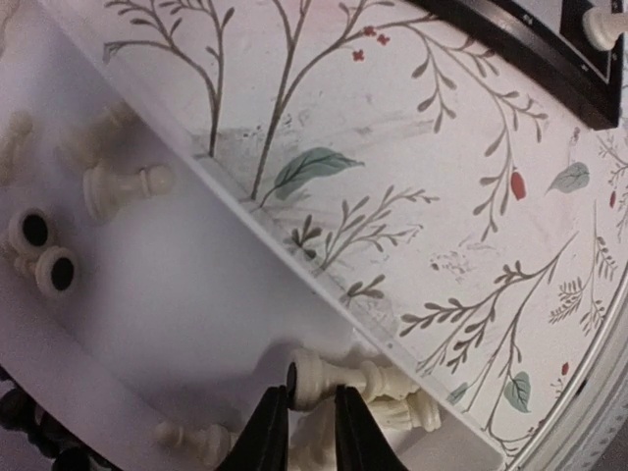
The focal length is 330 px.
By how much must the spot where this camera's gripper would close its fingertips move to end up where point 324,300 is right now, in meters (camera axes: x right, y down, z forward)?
(0.004, -0.030, 0.008)

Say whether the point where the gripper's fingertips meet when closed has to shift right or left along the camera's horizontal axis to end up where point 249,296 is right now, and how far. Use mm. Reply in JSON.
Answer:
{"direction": "left", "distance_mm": 19}

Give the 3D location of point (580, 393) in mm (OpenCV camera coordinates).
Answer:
(155, 94, 134)

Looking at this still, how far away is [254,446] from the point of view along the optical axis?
6.1 centimetres

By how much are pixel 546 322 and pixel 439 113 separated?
102mm

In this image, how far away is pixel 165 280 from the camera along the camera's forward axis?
9.3 centimetres

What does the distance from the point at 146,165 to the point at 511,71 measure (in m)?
0.128

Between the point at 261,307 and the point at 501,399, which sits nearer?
the point at 261,307

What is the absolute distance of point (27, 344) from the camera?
0.071 m

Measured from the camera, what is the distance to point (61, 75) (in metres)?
0.079

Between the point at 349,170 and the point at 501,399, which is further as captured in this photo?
the point at 501,399

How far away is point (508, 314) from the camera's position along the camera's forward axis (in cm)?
11.4

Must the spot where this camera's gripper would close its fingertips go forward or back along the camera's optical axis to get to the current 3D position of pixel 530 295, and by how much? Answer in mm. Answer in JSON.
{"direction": "forward", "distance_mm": 21}

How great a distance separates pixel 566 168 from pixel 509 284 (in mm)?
54

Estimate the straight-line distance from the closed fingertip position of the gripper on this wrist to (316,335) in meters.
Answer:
0.021

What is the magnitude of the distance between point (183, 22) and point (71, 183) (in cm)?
6.0

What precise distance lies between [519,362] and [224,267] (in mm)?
128

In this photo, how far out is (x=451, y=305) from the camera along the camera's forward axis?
0.109m

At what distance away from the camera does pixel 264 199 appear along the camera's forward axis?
0.095m

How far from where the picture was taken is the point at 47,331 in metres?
0.082

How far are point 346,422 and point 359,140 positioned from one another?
7.6cm

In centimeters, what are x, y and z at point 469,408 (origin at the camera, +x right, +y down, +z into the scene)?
(6.8, 7.7, 12.0)

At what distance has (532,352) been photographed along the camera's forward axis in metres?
0.120

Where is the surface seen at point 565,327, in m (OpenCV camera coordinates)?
(0.119, 0.045, 0.121)

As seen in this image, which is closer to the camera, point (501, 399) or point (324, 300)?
point (324, 300)
